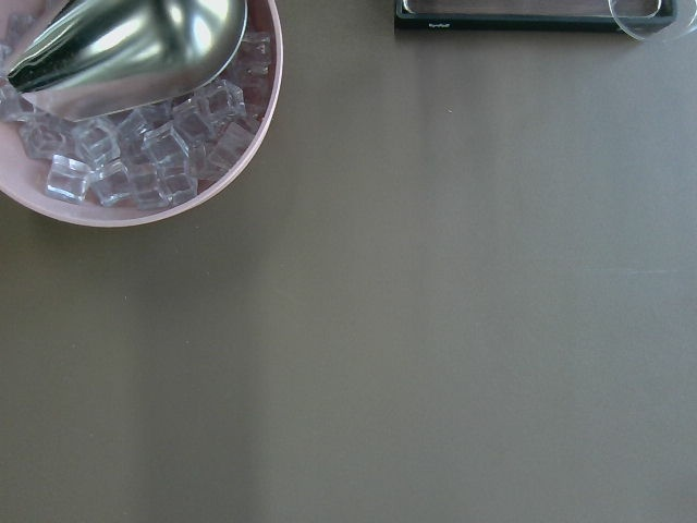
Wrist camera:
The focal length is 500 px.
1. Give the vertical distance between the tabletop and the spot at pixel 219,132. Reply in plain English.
Its height is 5.7 centimetres.
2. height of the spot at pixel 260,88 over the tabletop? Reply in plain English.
It's 6.9 centimetres up.
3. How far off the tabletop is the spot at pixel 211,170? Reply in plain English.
Its height is 5.7 centimetres.
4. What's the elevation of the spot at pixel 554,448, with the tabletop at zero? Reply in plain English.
It's 0.0 centimetres up.
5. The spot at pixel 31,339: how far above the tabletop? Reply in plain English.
Its height is 0.0 centimetres.
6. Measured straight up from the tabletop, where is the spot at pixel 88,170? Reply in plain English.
It's 5.2 centimetres up.
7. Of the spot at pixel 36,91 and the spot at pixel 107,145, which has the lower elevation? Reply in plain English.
The spot at pixel 107,145 is lower.
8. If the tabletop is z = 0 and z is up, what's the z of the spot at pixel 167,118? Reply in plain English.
It's 5.6 centimetres up.
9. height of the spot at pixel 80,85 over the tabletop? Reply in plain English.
It's 8.7 centimetres up.
